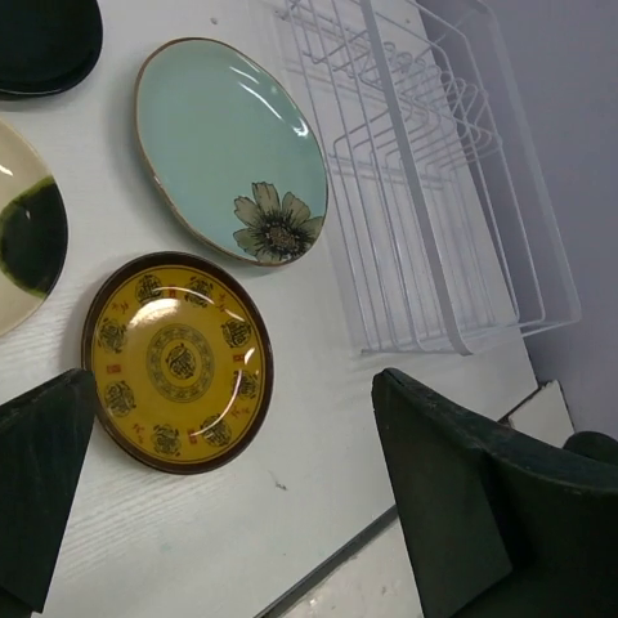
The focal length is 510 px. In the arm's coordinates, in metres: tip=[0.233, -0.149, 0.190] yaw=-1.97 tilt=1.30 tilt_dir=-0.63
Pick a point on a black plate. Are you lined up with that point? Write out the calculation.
Black plate: pixel (25, 48)
Going straight down, the gripper lands at: (41, 426)
Gap right in the image ~ -0.044 m
Gap up in the image ~ 0.234 m
Image right, in the arm's axes = (cos(yaw), sin(yaw)) = (cos(-1.97), sin(-1.97)) = (-0.389, -0.921)
Image up, in the arm's axes = (-sin(yaw), cos(yaw)) = (0.921, -0.389)
Move = gap right * image right + gap up * image up = -0.044 * (-0.389, -0.921) + 0.234 * (0.921, -0.389) = (0.233, -0.051) m
Goal = tip + move = (0.233, -0.149) + (0.233, -0.051) = (0.466, -0.200) m
Distance to move = sqrt(0.233**2 + (-0.051)**2) = 0.239 m
Lined up (within 0.02 m)? 0.239 >= 0.02, so no
